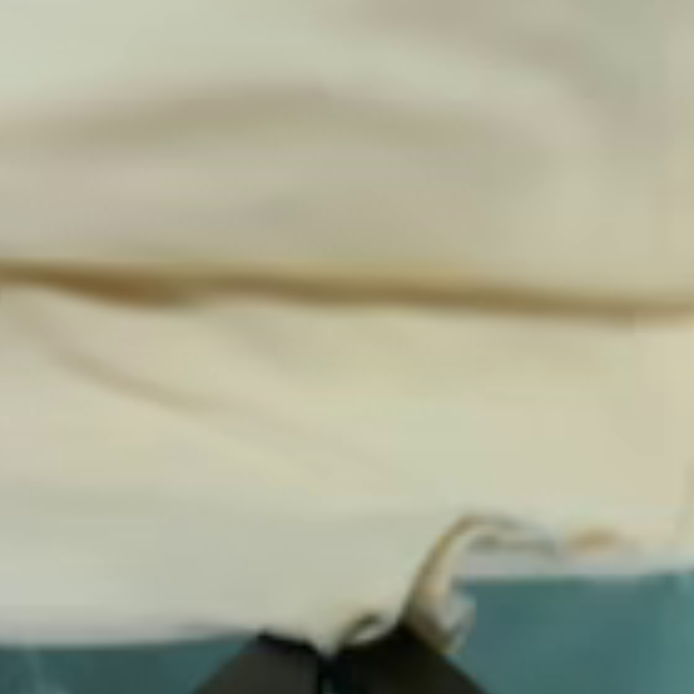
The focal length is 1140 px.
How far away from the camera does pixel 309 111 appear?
0.246 meters

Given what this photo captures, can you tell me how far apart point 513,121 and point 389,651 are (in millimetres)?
128

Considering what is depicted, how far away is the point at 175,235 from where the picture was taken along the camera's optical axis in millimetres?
252

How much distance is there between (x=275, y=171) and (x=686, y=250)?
0.296 feet

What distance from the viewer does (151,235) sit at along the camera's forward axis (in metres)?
0.252

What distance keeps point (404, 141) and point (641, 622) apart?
0.424ft

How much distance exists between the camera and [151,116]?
0.247 m

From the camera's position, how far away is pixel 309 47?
0.806 ft

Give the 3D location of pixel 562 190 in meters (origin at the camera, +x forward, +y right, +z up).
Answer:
(0.248, 0.046, 0.034)

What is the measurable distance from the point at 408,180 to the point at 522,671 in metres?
0.133

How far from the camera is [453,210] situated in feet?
0.814

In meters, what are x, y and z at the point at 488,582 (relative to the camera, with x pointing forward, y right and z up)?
(0.294, 0.037, -0.061)

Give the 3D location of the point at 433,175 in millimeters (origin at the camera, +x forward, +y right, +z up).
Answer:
(247, 19, 37)

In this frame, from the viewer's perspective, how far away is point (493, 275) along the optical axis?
0.249 meters

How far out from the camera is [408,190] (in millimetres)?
248

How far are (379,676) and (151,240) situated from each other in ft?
0.425

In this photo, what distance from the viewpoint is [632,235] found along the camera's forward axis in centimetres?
24.8

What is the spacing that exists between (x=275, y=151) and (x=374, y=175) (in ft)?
0.073
